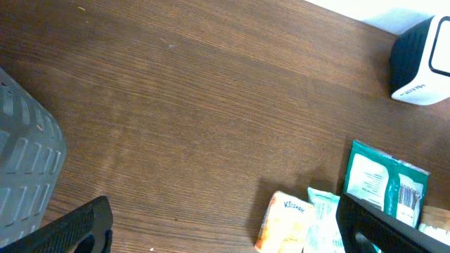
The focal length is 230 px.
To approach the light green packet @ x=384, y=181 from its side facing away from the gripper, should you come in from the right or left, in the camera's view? right
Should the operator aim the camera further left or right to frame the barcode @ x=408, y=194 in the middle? right
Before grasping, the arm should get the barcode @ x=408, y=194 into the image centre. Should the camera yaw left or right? right
